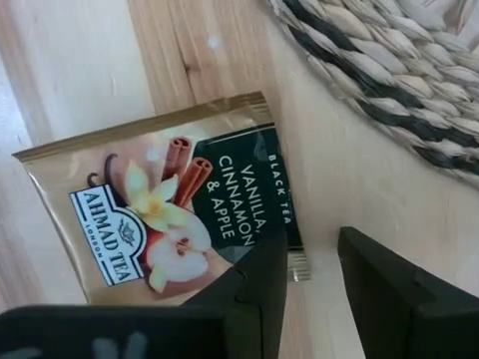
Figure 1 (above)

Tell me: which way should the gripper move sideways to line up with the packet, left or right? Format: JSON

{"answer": "left"}

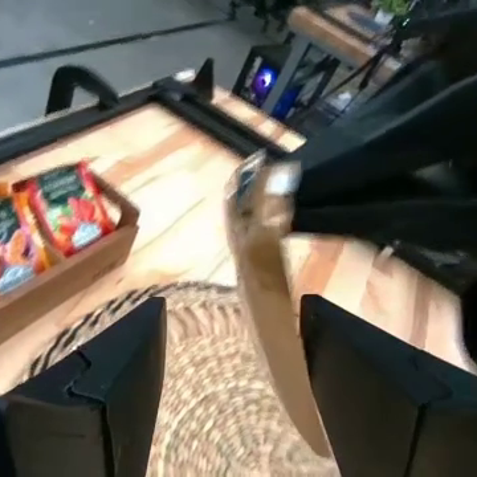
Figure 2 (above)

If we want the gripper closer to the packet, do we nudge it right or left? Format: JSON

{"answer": "left"}

